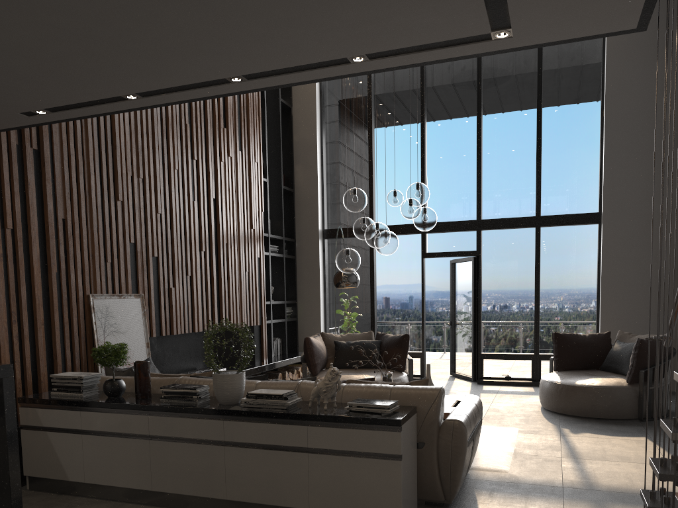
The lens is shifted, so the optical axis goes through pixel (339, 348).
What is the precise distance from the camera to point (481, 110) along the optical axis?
8689 mm

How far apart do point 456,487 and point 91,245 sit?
3.82 m

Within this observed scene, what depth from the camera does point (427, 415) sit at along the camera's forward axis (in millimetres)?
3607

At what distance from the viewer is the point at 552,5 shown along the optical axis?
8.33 ft

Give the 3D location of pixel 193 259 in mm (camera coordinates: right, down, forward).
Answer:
(-1676, -1023, 6683)

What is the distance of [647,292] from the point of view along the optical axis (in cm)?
799

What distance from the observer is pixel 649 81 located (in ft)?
25.5

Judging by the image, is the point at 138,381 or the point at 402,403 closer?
the point at 402,403

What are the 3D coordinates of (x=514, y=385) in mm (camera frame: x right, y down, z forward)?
(2632, 567, 8710)

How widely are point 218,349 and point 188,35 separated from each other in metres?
5.50

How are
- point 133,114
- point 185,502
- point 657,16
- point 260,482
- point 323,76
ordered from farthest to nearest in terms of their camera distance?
point 657,16 → point 133,114 → point 185,502 → point 260,482 → point 323,76

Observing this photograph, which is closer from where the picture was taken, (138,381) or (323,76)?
(323,76)

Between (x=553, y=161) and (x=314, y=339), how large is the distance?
446 cm

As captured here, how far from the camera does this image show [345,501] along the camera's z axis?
3.41 metres

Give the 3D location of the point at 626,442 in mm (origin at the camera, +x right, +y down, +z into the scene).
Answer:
(2649, 872, 5335)

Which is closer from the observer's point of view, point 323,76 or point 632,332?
point 323,76

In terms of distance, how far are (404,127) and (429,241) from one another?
6.07 ft

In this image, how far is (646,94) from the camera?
7782mm

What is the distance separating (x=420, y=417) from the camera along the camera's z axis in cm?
362

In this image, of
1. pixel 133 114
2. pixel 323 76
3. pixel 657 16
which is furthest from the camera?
pixel 657 16

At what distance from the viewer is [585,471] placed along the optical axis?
4496 millimetres

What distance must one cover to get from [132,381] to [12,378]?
2145 millimetres

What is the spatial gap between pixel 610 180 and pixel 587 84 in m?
1.46
